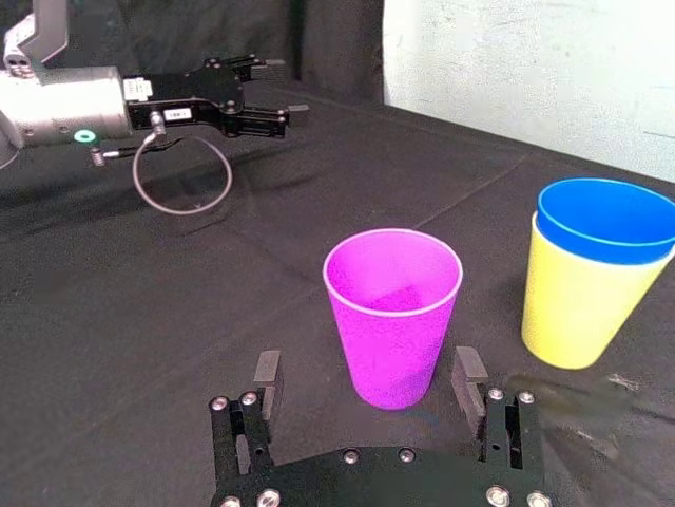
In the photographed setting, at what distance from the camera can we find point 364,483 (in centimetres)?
11.5

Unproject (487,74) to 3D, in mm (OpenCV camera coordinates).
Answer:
(279, -354, 786)

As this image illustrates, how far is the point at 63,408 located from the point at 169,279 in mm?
118

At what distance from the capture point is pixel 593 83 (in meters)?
0.651

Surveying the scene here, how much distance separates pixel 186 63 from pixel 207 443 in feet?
2.386

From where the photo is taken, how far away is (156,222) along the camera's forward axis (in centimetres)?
40.1

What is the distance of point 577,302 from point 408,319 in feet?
0.313

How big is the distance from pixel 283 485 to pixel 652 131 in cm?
73.9

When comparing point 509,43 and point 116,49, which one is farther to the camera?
point 509,43

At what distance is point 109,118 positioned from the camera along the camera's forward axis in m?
0.329

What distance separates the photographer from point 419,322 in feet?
0.561

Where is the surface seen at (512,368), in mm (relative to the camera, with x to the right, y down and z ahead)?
(100, 63, 243)

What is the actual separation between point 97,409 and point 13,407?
52 millimetres

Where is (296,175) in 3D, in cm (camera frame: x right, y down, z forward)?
(-5.0, -9.4, 46.6)

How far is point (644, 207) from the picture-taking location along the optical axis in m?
0.211

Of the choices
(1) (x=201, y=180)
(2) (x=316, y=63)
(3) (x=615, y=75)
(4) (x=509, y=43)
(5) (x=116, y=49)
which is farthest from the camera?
(2) (x=316, y=63)

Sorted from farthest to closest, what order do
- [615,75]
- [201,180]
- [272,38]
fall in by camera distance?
[272,38] > [615,75] > [201,180]

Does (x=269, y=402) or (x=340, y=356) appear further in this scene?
(x=340, y=356)

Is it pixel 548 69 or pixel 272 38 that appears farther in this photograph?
pixel 272 38

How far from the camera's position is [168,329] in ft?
0.936

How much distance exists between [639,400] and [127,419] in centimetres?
28.0

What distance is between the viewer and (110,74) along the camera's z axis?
1.074ft

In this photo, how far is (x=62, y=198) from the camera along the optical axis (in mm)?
454
